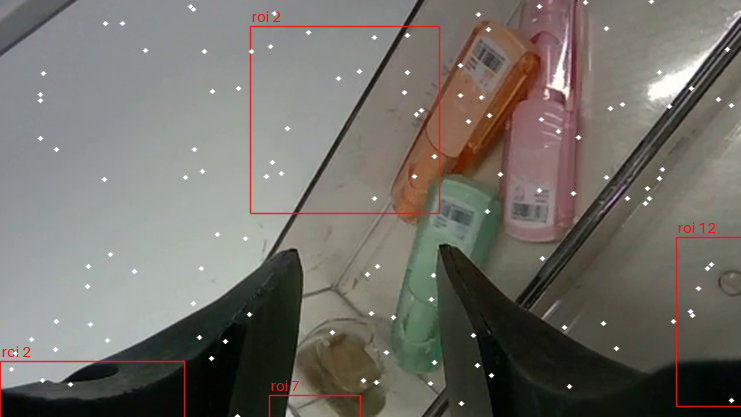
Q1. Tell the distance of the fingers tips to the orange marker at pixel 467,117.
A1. 8.2cm

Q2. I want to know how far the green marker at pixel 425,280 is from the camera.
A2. 22.9cm

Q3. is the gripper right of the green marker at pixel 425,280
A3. nope

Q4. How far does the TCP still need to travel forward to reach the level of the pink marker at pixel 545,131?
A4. 6.6cm

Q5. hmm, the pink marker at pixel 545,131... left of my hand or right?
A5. right

